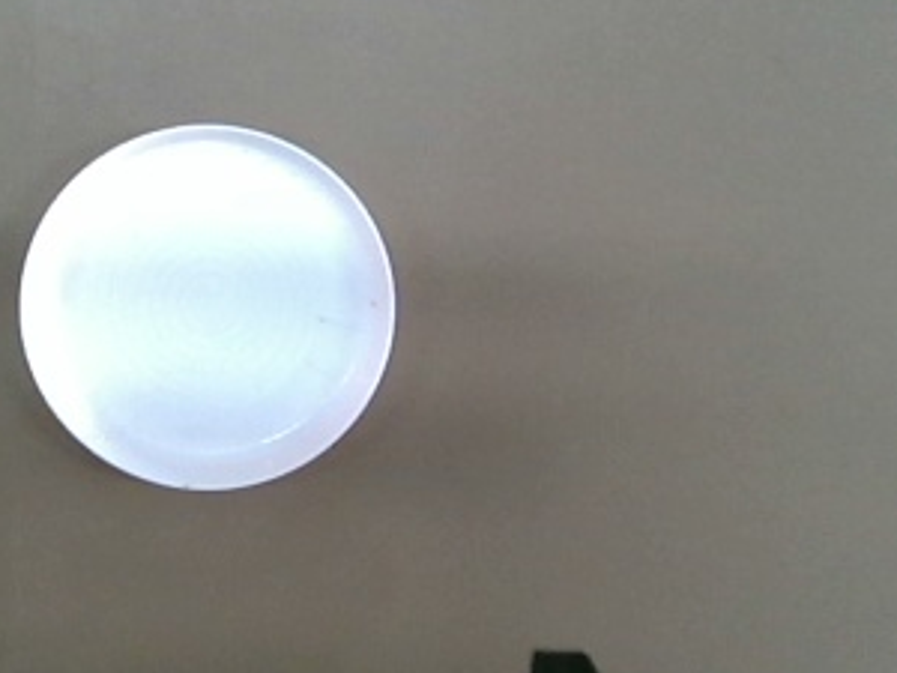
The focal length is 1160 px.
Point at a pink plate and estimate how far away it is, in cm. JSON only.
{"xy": [207, 300], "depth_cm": 58.7}
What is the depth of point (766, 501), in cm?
62.1
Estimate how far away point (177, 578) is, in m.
0.615
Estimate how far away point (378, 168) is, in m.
0.582
